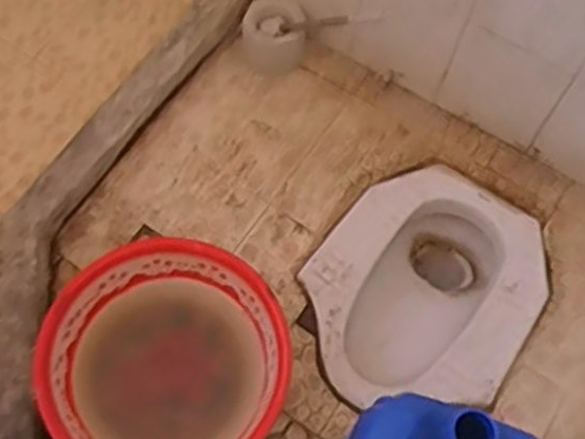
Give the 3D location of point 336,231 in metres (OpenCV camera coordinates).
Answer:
(0.079, 0.021, 1.378)

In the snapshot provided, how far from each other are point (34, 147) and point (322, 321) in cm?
63.3

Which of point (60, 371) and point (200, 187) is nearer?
point (60, 371)

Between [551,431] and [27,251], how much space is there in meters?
0.90

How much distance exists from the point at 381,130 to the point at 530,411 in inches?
22.17

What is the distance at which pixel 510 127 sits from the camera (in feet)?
4.69

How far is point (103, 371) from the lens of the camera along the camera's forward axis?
1229 mm

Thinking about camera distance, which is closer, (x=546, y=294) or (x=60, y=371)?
(x=60, y=371)

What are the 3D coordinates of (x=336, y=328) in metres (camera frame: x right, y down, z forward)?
(0.075, 0.185, 1.320)

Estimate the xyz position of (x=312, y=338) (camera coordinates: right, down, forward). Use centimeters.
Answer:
(3.3, 19.9, 130.5)

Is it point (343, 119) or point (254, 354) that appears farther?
point (343, 119)

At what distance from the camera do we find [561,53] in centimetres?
123.2

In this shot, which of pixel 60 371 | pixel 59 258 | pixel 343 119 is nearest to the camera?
pixel 60 371

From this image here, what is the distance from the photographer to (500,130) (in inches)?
57.29

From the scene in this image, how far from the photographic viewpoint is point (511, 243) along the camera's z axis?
139.2 centimetres

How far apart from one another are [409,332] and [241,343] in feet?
1.10

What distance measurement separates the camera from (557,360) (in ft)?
4.28

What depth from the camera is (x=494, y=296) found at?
4.428 feet

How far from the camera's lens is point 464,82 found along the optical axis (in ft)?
4.64

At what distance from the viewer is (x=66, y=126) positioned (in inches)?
56.48

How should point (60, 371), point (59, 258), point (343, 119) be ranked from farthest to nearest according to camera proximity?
point (343, 119) > point (59, 258) > point (60, 371)

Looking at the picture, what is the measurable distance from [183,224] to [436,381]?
0.51 m

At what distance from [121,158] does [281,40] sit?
392 millimetres
